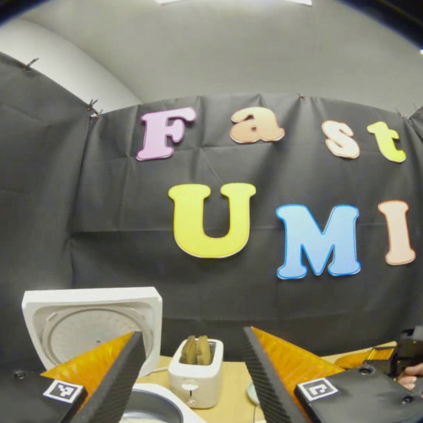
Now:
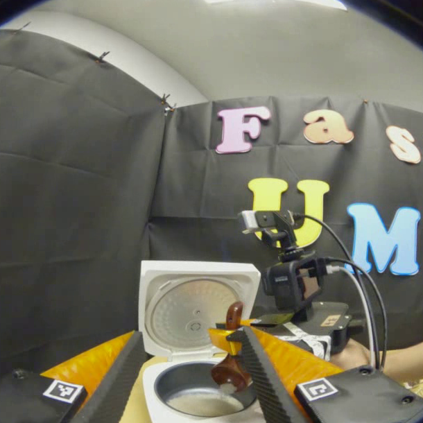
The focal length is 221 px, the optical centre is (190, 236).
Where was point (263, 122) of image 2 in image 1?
[187, 124]
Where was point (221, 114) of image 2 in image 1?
[144, 118]
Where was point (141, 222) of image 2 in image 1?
[60, 240]
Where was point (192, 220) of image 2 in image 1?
[111, 234]
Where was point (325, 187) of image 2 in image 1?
[251, 190]
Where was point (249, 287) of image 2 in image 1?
[152, 312]
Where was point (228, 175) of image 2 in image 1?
[148, 183]
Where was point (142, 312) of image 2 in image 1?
[38, 345]
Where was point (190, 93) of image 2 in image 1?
[122, 97]
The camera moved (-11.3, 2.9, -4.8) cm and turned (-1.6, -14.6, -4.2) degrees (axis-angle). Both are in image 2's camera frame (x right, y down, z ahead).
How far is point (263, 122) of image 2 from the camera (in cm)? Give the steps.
In image 1: (187, 124)
Lens distortion: too large to triangulate
Depth ≈ 101.0 cm
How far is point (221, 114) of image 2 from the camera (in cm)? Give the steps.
In image 1: (144, 118)
Lens distortion: too large to triangulate
Depth ≈ 111.1 cm
